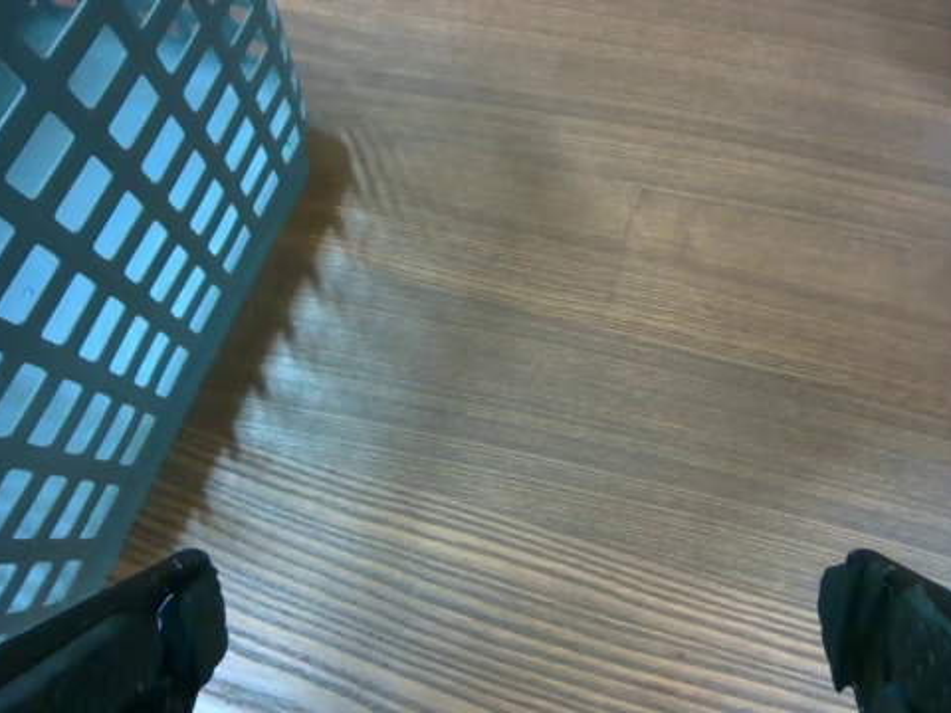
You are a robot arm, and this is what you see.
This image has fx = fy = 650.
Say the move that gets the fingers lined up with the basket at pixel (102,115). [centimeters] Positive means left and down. [14.8, -5.1]
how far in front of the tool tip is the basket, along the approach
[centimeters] 16.2
